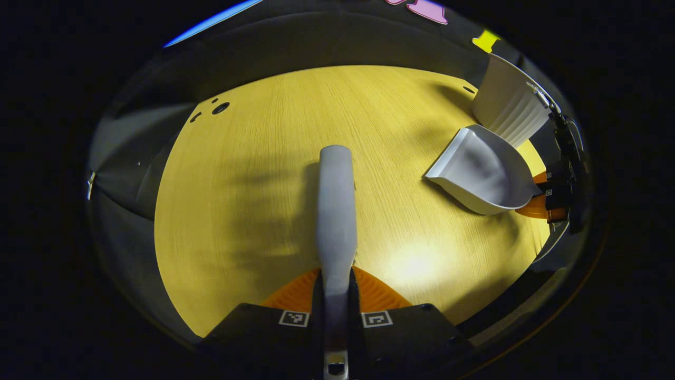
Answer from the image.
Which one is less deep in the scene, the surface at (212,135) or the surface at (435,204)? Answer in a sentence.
Of the surface at (212,135) and the surface at (435,204), nearest the camera position is the surface at (435,204).

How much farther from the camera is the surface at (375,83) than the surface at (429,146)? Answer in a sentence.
From the camera, the surface at (375,83) is more distant than the surface at (429,146) by 80 millimeters.

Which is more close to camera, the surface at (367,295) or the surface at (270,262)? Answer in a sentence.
Of the surface at (367,295) and the surface at (270,262), the lower depth value goes to the surface at (367,295).

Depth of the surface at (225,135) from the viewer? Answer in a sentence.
Relative to the camera, the surface at (225,135) sits at a depth of 277 millimeters.

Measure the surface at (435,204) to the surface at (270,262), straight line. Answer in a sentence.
The actual distance between the surface at (435,204) and the surface at (270,262) is close to 243 millimeters.

